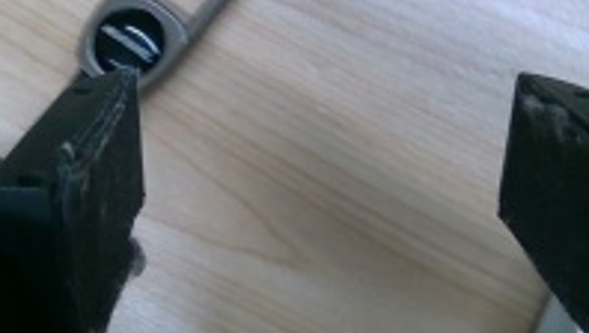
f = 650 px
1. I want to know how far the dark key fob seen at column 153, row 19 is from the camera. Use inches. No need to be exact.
~5 in
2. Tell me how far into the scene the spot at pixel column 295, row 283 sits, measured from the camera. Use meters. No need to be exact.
~0.14 m
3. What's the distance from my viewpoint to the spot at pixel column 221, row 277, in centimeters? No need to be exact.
~14 cm
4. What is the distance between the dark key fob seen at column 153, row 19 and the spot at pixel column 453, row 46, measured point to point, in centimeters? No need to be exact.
~7 cm
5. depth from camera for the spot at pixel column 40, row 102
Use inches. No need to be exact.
~6 in
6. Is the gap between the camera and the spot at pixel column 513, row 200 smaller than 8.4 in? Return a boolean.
true
